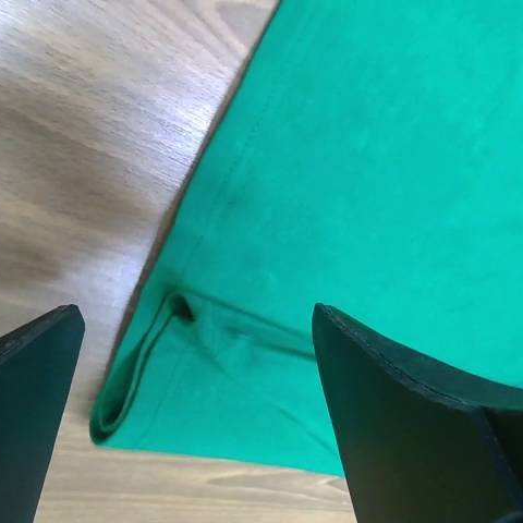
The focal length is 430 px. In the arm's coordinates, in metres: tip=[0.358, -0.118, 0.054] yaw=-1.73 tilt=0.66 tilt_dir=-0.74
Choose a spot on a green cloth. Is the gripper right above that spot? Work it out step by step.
Green cloth: at (376, 179)
Spot straight below the gripper: (165, 278)
Error right in the picture ≈ 0.107 m
Error up in the picture ≈ 0.035 m
Picture right, in the arm's axes = (cos(yaw), sin(yaw)) = (cos(-1.73), sin(-1.73)) = (-0.159, -0.987)
Picture up, in the arm's axes = (-sin(yaw), cos(yaw)) = (0.987, -0.159)
Move = error right × picture right + error up × picture up = 0.107 × (-0.159, -0.987) + 0.035 × (0.987, -0.159) = (0.018, -0.111) m
Goal = tip + move = (0.358, -0.118) + (0.018, -0.111) = (0.376, -0.229) m
Length of the move = √(0.018² + (-0.111)²) = 0.112 m
Lined up (within 0.02 m)? 0.112 ≥ 0.02, so no
